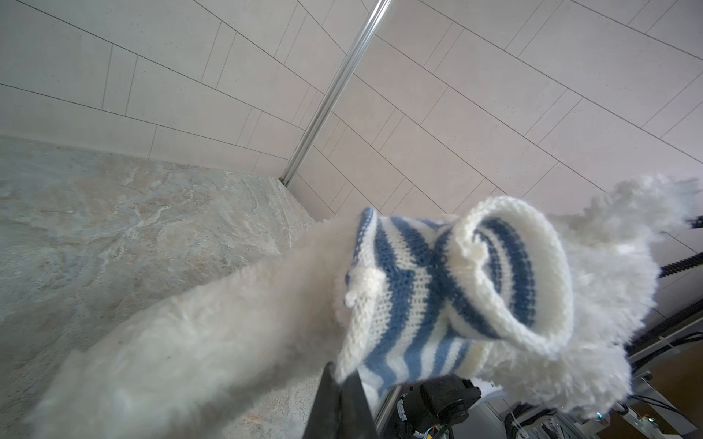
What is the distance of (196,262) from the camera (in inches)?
17.90

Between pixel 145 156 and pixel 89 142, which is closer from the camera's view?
pixel 89 142

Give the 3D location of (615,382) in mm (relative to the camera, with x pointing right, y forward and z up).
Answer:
(131, 116, -65)

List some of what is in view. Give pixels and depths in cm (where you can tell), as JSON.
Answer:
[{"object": "bear", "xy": [182, 342]}, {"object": "shirt", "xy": [403, 304], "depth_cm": 10.0}, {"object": "empty sleeve", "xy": [513, 273], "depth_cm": 10.3}]

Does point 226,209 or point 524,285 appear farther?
point 226,209

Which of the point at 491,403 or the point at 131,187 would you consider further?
the point at 491,403

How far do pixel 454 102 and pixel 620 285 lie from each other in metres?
0.708

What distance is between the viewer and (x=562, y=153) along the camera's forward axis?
58.8 cm

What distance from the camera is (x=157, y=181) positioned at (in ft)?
1.792

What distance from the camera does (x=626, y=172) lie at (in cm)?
53.9

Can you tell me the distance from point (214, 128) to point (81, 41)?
0.897ft

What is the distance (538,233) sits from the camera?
0.099m

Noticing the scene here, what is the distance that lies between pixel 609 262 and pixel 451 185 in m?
0.645

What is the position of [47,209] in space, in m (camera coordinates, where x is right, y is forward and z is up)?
(-0.436, 0.366, 0.036)

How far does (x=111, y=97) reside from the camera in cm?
48.5

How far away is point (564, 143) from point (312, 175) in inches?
28.90

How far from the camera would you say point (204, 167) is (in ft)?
2.373

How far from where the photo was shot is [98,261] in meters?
0.357
